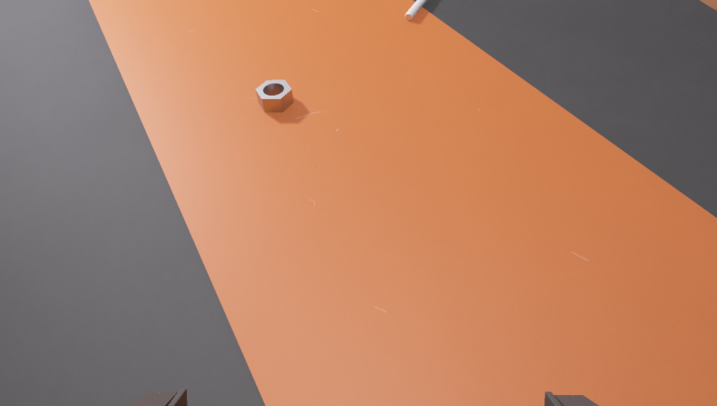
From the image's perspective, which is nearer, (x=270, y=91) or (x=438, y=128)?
(x=438, y=128)

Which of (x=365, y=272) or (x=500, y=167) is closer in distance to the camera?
(x=365, y=272)

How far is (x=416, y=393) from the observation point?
0.191 metres

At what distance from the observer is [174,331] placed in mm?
214

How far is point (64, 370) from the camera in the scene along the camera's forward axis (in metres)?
0.204

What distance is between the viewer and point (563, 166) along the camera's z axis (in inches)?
10.60

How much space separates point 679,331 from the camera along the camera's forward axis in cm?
20.4

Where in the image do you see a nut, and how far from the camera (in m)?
(277, 101), 0.303 m

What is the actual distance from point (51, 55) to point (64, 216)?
0.170m

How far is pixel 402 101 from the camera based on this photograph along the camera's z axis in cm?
31.2

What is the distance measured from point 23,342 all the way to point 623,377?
0.241 metres

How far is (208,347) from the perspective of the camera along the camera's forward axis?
20.9 cm

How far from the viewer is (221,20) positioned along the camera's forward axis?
15.28 inches

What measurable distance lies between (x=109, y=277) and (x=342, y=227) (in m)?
0.109

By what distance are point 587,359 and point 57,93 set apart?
1.127 ft

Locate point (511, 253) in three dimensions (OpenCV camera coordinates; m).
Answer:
(0.070, 0.023, 0.233)

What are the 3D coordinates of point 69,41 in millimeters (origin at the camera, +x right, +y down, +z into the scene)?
(-214, -119, 378)

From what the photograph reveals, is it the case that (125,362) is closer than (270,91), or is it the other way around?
(125,362)
